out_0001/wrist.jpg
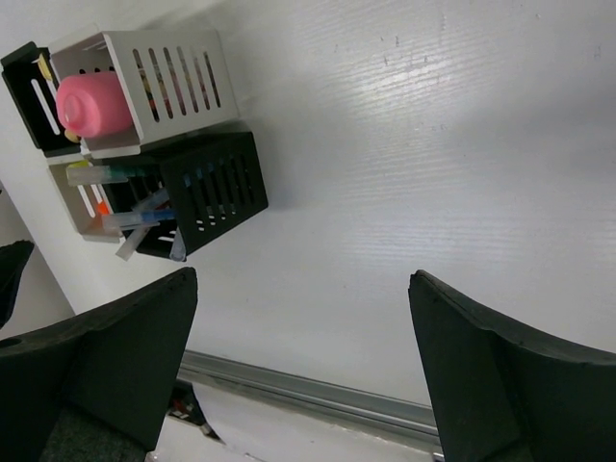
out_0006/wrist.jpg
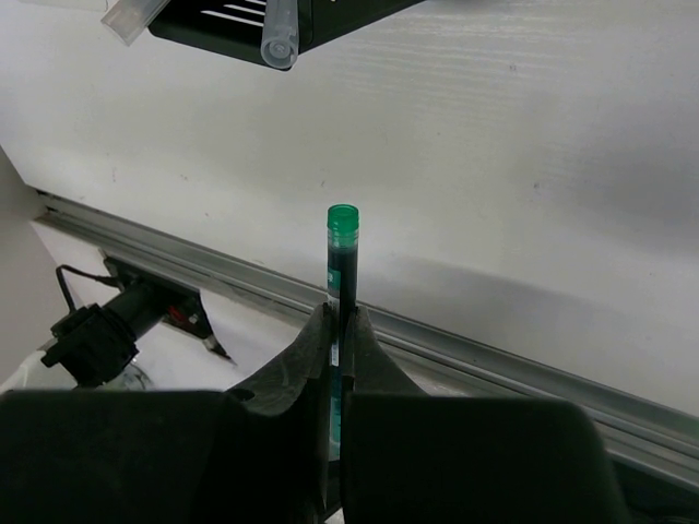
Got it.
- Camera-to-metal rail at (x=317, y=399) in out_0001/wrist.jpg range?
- ~478 mm
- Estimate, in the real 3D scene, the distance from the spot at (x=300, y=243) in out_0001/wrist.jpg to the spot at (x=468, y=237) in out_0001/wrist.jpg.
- ~158 mm
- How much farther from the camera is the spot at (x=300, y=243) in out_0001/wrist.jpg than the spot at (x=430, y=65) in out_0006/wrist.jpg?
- 151 mm
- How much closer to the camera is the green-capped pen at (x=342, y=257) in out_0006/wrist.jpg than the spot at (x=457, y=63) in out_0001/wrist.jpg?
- 108 mm
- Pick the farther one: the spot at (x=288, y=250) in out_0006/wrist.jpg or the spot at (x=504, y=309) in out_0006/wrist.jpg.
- The spot at (x=288, y=250) in out_0006/wrist.jpg
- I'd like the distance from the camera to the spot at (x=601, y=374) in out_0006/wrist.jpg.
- ~281 mm
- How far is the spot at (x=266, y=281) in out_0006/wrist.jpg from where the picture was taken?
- ~433 mm
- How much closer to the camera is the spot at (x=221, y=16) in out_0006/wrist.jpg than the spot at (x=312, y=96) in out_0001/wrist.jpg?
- 152 mm
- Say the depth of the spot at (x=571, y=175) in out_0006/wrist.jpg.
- ~217 mm
